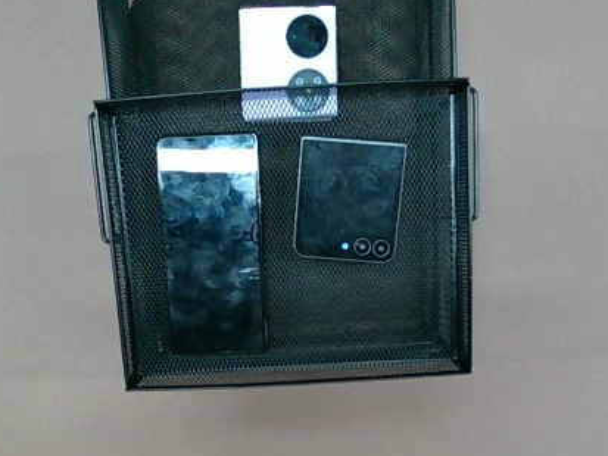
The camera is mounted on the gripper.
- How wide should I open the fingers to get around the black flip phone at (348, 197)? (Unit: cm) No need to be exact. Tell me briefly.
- The estimated width of the black flip phone at (348, 197) is 7 centimeters.
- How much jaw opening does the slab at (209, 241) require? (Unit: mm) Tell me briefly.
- The real-world width of the slab at (209, 241) is close to 68 millimeters.
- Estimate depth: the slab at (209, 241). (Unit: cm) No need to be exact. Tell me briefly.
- The distance from the camera to the slab at (209, 241) is 41 centimeters.
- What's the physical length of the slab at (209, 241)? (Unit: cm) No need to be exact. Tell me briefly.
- The actual length of the slab at (209, 241) is close to 16 centimeters.
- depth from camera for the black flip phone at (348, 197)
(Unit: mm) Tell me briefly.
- The distance between the lens and the black flip phone at (348, 197) is 401 millimeters.
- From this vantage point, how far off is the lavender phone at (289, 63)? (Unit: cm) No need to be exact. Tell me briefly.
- Relative to the camera, the lavender phone at (289, 63) sits at a depth of 44 centimeters.
